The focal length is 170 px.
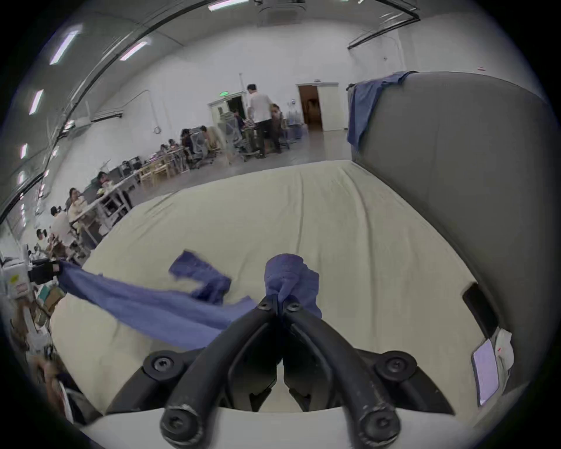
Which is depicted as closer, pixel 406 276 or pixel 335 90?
pixel 406 276

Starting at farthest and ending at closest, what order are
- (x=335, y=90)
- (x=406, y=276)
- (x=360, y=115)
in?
(x=335, y=90) → (x=360, y=115) → (x=406, y=276)

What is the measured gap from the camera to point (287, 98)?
5.16 m

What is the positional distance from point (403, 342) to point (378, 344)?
0.178 feet

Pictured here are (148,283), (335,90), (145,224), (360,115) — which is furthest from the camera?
(335,90)

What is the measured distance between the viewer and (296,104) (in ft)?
17.45

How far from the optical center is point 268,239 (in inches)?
20.74

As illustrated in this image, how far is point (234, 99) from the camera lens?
5.07 m

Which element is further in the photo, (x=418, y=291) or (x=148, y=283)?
(x=148, y=283)

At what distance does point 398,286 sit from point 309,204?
443 mm

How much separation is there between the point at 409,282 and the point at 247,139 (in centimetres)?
393.1

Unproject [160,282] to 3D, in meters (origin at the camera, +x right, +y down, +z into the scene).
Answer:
(-0.396, 0.192, 0.433)

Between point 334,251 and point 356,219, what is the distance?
6.60 inches

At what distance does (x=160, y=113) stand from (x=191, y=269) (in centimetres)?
824.5

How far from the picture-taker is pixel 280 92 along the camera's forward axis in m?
5.02

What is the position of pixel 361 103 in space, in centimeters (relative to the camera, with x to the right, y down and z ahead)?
(41.2, -61.8, 63.4)

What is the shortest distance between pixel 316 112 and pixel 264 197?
6658 millimetres

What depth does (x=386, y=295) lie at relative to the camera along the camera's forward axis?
0.30 metres

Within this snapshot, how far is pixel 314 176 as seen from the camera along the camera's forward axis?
2.866 ft

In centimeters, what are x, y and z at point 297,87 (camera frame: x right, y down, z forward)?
(66.2, -520.8, 489.8)

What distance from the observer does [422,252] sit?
1.155 feet

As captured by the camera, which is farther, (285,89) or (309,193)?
(285,89)

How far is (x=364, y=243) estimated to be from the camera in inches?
17.07
